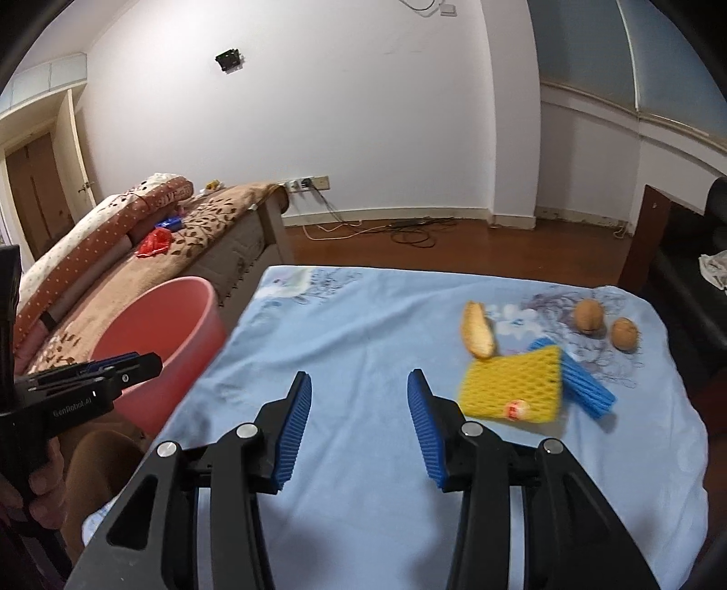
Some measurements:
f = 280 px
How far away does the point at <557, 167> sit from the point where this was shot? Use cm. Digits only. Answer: 133.2
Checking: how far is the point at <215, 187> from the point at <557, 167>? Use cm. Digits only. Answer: 195.3
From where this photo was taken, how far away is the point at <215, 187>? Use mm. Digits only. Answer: 889
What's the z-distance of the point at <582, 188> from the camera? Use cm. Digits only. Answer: 135.8
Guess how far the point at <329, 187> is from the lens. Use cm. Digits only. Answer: 165.3
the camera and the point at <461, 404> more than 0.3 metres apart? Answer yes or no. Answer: No
